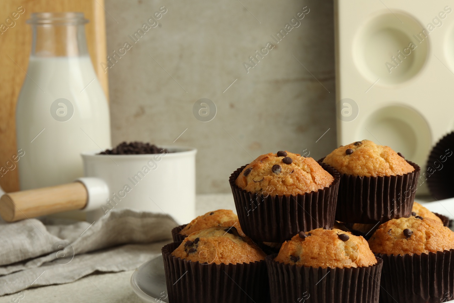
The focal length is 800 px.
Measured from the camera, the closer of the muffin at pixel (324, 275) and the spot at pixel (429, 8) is the muffin at pixel (324, 275).
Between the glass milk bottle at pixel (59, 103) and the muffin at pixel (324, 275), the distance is 15.0 in.
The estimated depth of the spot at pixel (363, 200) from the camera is 21.8 in.
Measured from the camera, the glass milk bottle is 30.0 in away.
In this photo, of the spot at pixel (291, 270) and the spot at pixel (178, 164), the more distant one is the spot at pixel (178, 164).
